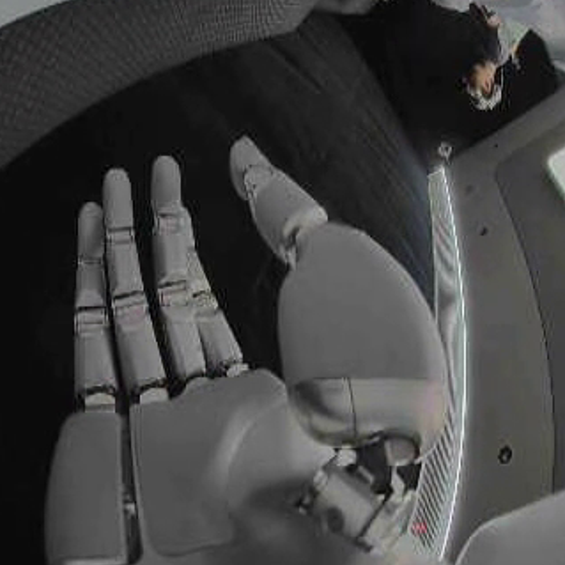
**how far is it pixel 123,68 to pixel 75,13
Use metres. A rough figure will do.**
approx 0.10 m

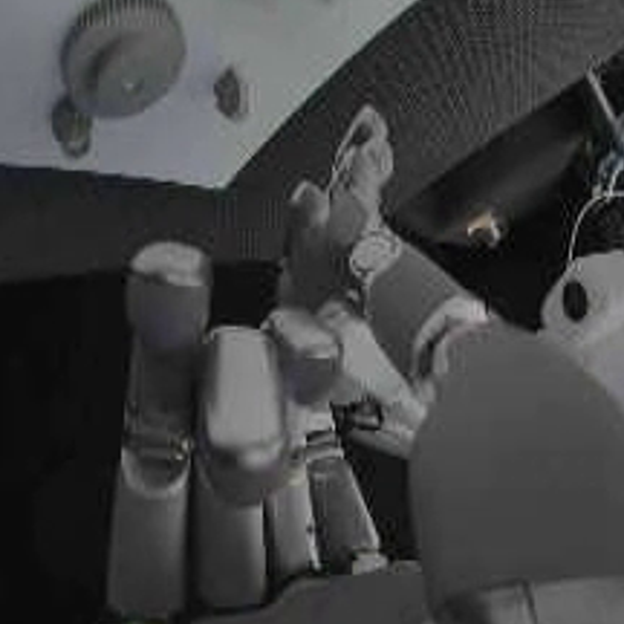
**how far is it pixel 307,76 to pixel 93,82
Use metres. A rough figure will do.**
approx 0.16 m

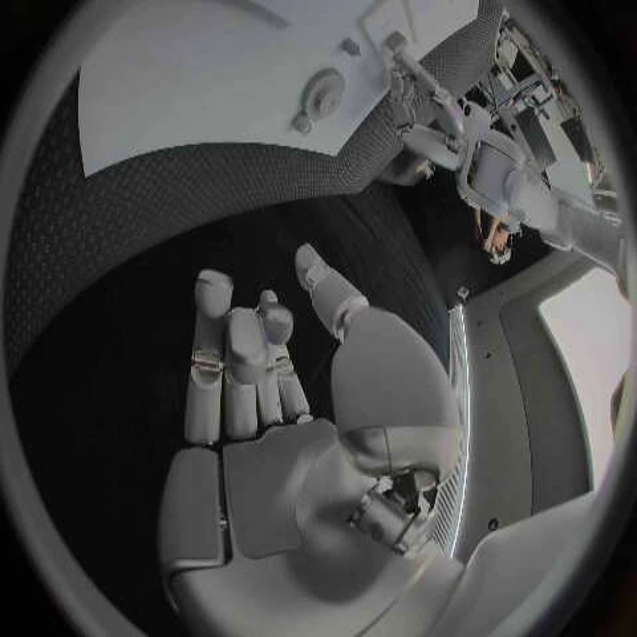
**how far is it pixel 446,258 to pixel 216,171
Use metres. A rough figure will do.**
approx 3.82 m

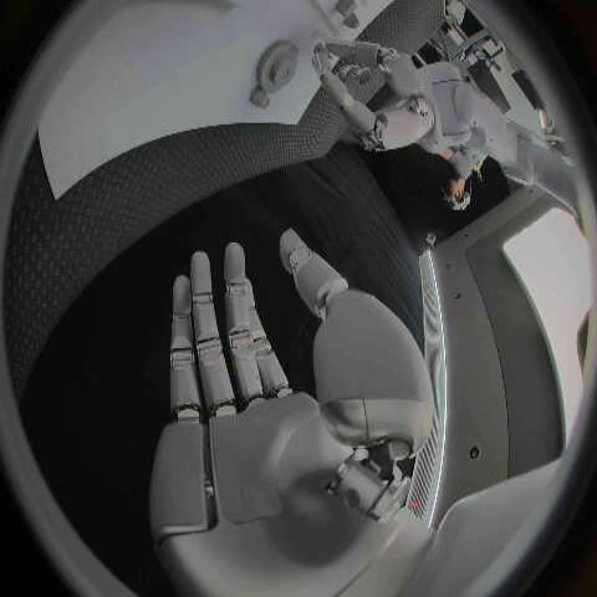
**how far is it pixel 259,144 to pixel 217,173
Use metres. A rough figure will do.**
approx 0.10 m

